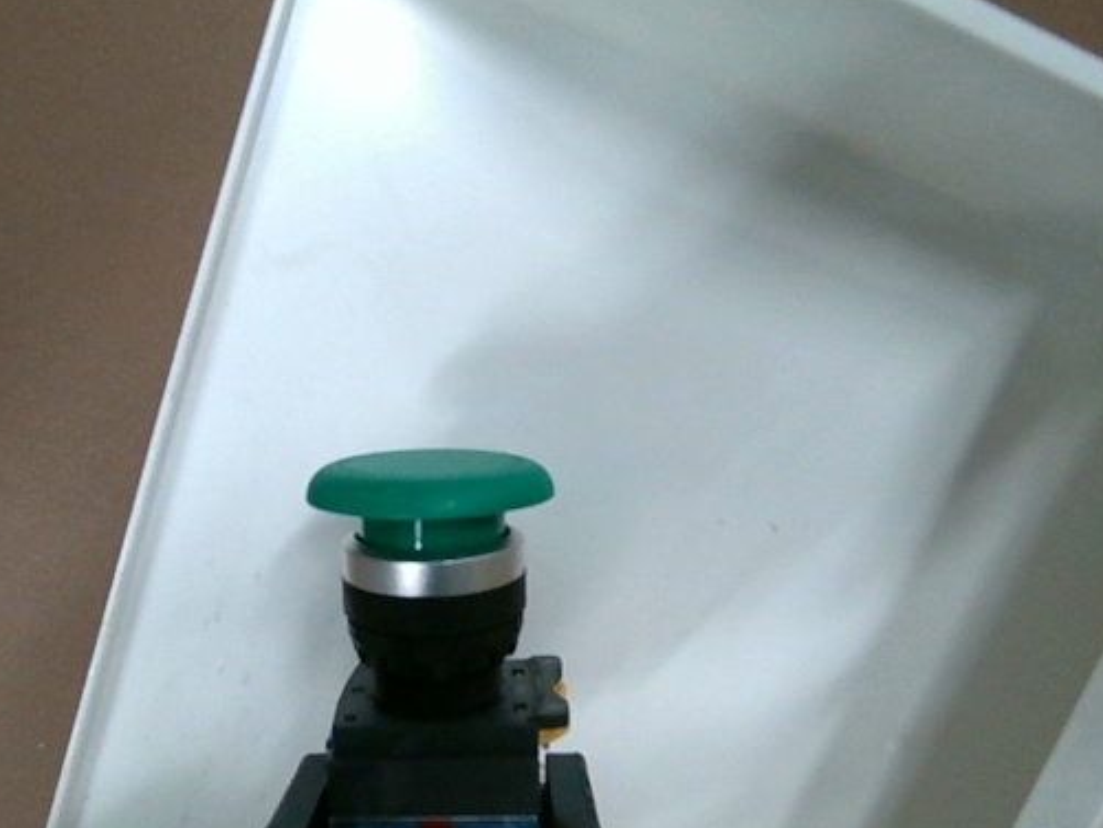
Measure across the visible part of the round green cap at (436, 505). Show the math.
Real size ≈ 3.6 cm
Opposite edges: (313, 505), (533, 505)
Size in the image = 533 - 313 = 220 px
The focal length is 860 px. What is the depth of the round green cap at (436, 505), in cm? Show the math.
Depth = focal length × real size / size in the image = 860 × 3.6 / 220 = 14.1 cm
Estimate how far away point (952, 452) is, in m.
0.240
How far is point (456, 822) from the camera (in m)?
0.134
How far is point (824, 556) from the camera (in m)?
0.245
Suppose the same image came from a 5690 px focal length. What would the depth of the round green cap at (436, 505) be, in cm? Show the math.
Depth = focal length × real size / size in the image = 5690 × 3.6 / 220 = 93.1 cm
